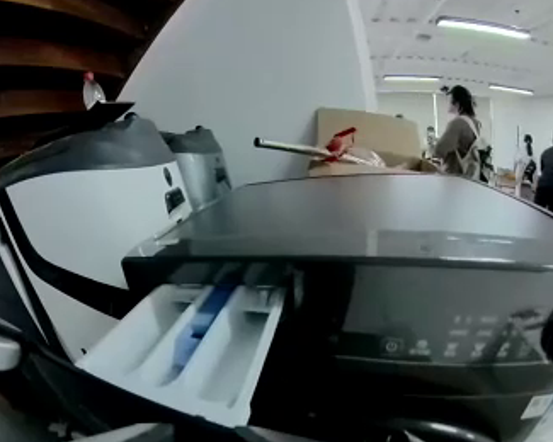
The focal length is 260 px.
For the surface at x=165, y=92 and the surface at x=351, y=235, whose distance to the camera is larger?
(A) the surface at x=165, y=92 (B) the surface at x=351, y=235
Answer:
A
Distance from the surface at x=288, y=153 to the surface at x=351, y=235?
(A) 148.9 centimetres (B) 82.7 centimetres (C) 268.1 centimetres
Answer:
A
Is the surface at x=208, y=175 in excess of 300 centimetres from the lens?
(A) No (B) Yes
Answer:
A
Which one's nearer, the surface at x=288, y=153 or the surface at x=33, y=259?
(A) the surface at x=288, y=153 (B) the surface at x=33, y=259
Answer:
B
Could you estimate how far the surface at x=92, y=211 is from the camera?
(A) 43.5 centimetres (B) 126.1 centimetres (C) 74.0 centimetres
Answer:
A
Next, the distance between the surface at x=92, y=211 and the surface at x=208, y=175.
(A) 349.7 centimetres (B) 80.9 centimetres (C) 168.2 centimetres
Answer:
B
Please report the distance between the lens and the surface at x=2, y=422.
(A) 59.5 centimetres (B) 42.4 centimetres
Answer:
A
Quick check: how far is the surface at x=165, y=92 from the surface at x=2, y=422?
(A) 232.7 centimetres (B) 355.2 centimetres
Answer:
A
